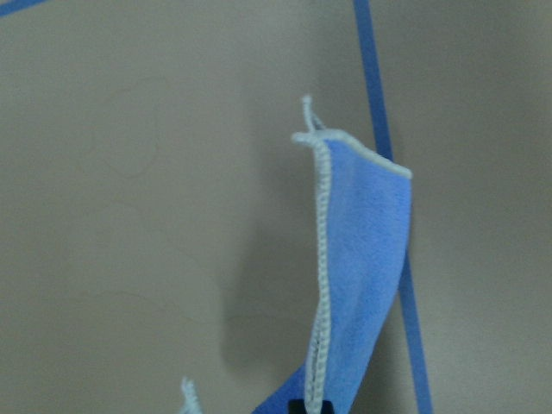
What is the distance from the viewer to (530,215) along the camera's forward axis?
25.6cm

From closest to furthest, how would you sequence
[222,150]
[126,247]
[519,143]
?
[519,143] → [222,150] → [126,247]

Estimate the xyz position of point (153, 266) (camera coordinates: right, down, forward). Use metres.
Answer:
(-0.101, 0.050, 0.329)

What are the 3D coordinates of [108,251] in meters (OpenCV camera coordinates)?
(-0.143, 0.039, 0.339)

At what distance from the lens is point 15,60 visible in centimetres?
34.8

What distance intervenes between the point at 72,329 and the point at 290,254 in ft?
0.697

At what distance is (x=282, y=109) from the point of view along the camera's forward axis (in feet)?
0.957

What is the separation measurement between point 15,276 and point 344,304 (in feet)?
1.104

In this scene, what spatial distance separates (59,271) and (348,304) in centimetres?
29.0

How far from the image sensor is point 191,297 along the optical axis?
1.057 feet

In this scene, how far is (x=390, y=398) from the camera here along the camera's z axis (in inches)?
11.30

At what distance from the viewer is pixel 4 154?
1.176 ft

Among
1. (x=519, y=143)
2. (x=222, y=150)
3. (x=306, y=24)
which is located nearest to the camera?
(x=519, y=143)

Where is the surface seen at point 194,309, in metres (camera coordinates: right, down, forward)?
(-0.067, 0.084, 0.322)

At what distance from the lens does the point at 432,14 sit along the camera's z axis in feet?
0.857

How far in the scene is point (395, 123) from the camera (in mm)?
272

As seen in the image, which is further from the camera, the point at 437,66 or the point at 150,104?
the point at 150,104

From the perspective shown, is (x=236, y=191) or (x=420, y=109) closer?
(x=420, y=109)

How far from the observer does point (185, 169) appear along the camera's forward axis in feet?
1.032

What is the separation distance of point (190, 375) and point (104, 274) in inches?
4.40

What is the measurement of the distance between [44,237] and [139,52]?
0.183 meters

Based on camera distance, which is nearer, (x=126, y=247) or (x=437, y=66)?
(x=437, y=66)

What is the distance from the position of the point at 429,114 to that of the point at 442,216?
69 millimetres
